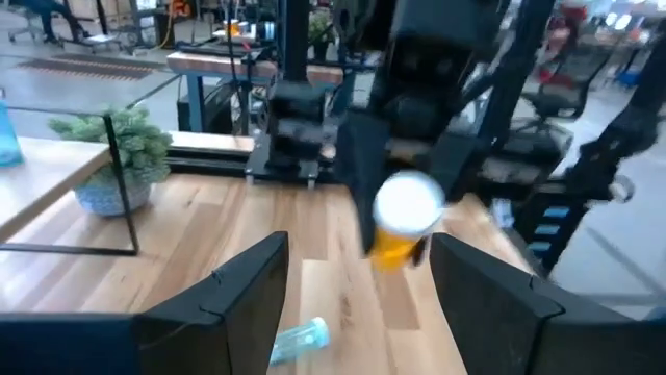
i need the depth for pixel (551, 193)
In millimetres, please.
Approx. 634 millimetres.
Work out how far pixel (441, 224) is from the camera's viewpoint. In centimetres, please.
Approx. 54.5 centimetres.
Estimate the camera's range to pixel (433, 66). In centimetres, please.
Approx. 20.7 centimetres.
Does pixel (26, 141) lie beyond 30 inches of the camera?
No.
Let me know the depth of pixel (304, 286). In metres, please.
Approx. 0.400 metres.
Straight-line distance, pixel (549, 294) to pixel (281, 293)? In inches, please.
Approx. 2.5 inches.
